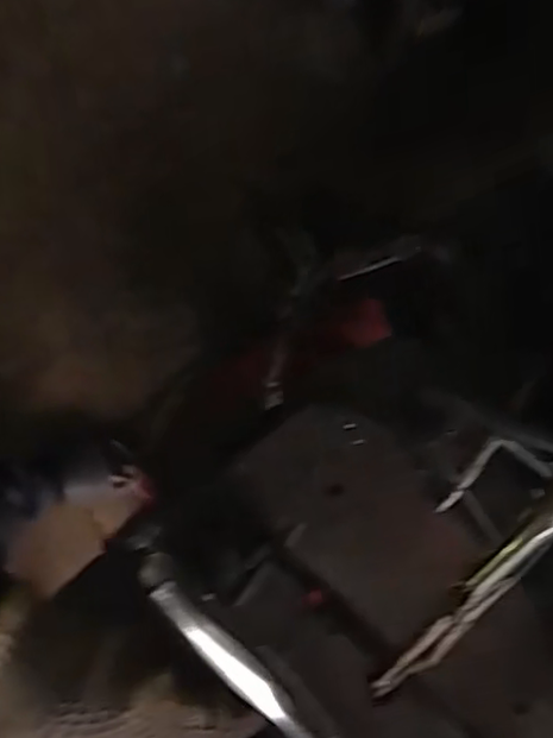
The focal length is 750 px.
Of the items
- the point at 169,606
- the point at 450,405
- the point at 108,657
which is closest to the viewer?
the point at 169,606

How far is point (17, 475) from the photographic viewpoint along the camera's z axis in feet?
3.530

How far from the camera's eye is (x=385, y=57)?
4.685 feet

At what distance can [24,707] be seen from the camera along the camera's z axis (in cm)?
31.0

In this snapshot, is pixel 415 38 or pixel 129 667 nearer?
pixel 129 667

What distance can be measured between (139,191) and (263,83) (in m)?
0.326

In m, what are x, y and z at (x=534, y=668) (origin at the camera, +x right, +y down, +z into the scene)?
(0.147, 0.170, 0.427)

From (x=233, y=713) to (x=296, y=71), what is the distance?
1.361m

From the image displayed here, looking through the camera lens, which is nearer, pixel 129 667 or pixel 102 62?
pixel 129 667

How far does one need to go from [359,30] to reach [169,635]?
4.399ft

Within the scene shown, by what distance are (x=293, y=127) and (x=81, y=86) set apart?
1.377 feet

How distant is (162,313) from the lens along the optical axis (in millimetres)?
1338

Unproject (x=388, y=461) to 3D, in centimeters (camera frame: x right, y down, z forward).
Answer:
(7.0, 5.8, 47.0)

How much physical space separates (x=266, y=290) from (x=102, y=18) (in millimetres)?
646

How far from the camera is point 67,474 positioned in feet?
4.080

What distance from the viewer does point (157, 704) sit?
0.316 metres

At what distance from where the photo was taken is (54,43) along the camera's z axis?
4.778 ft

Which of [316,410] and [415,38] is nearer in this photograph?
[316,410]

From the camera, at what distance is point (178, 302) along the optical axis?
134.1cm

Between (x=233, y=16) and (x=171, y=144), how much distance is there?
279 mm

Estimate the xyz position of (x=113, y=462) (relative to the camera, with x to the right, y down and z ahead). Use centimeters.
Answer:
(-26.8, 15.5, 125.3)

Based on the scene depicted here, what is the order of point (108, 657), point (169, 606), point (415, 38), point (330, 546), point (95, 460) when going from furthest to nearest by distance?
point (415, 38) → point (95, 460) → point (330, 546) → point (108, 657) → point (169, 606)

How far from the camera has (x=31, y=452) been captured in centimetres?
125.1
